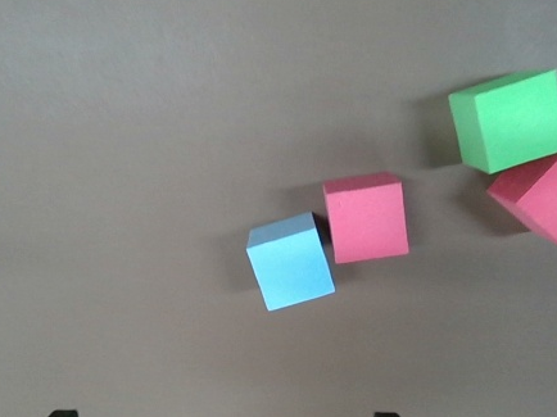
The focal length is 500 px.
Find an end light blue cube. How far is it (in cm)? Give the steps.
Position in the image: (290, 259)
Endpoints: (277, 222), (300, 302)
Size in pixels = √((300 − 277)² + (302 − 222)²) = 83 px
Physical size ≈ 7.5 cm
Distance = focal length × physical size / size in pixels = 500 × 7.5 / 83 = 45.2 cm
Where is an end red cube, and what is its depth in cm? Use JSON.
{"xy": [365, 218], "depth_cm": 40.6}
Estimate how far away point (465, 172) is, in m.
0.45
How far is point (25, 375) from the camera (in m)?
0.53
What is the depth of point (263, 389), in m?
0.52
